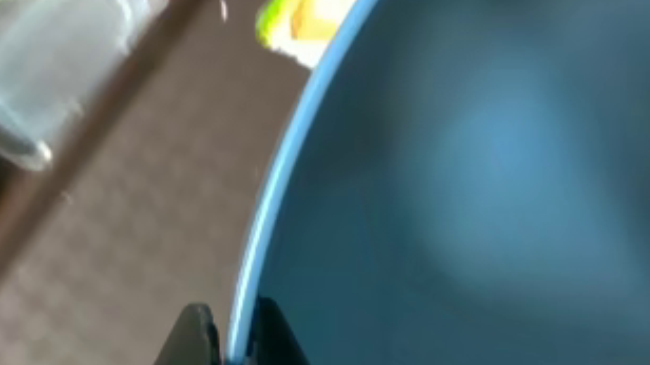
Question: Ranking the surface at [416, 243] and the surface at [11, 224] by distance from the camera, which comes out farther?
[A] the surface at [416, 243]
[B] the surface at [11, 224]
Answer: B

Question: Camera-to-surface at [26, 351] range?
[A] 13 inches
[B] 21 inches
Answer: A

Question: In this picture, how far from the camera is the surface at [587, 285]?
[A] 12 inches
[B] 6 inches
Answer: B

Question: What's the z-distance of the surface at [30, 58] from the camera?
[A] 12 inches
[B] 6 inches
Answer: A

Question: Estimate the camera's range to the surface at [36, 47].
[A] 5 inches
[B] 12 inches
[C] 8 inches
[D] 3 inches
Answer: B

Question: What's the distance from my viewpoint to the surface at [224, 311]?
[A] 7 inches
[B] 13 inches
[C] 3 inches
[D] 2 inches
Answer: B

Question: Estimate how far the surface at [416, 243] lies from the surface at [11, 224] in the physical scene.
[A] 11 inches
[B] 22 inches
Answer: A

